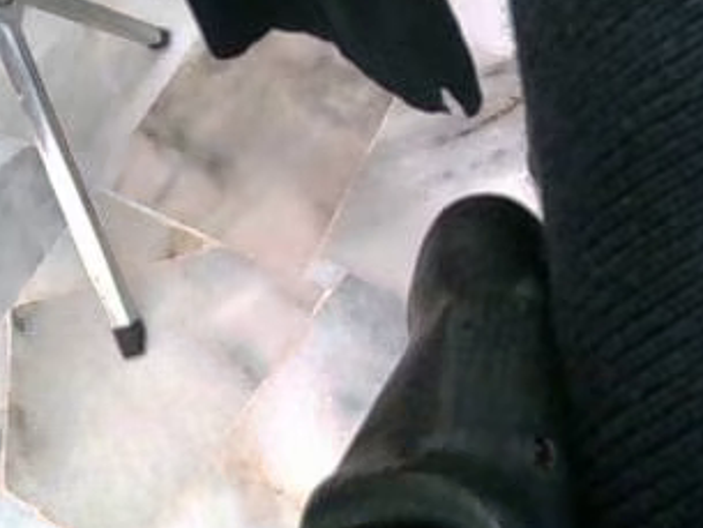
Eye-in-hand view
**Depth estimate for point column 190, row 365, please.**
37.4 inches

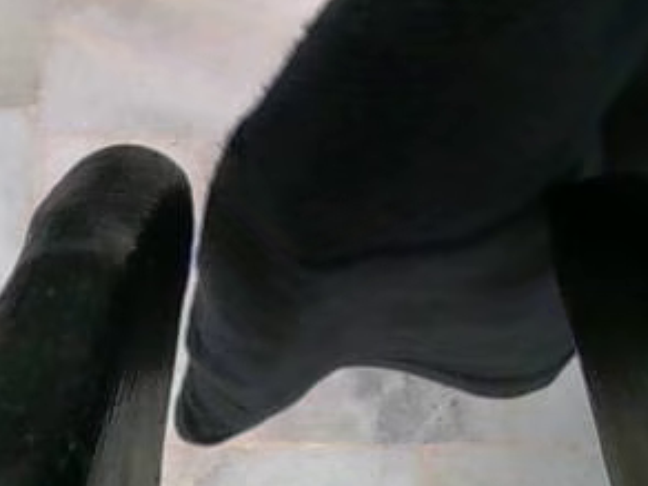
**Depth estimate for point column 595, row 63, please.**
3.1 inches

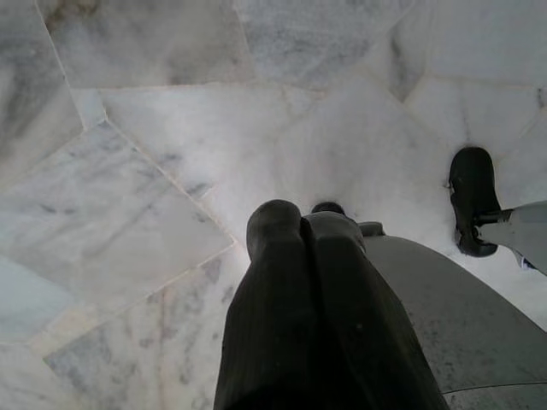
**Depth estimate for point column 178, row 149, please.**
24.0 inches

